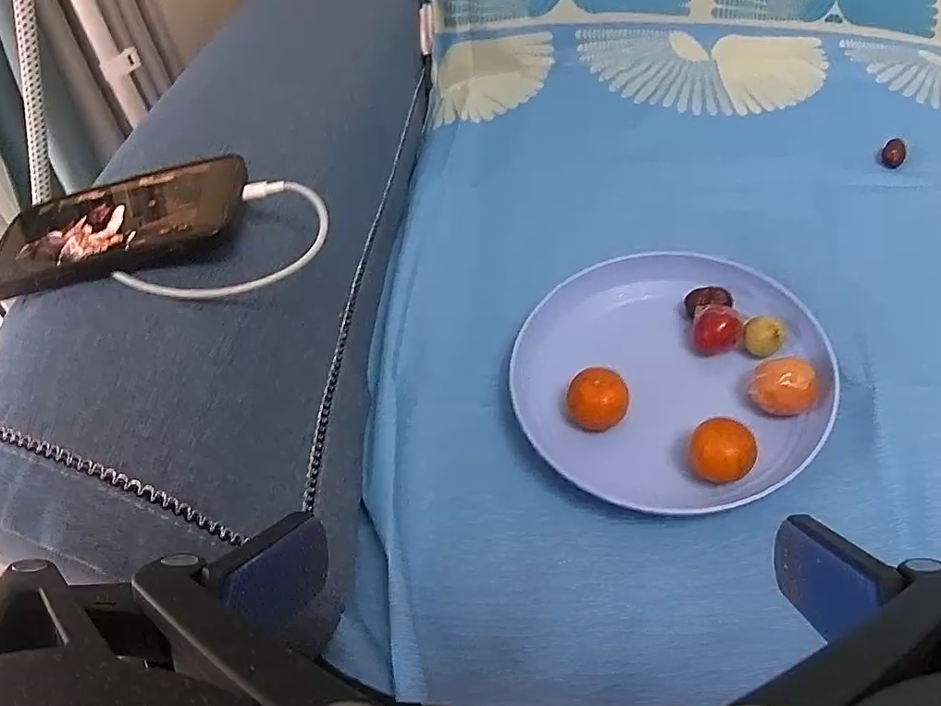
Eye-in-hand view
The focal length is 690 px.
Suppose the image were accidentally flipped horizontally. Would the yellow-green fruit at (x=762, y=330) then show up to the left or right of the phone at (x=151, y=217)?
Left
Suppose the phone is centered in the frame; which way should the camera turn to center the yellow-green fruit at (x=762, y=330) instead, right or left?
Right
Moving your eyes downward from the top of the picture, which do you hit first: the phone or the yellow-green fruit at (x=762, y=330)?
The phone
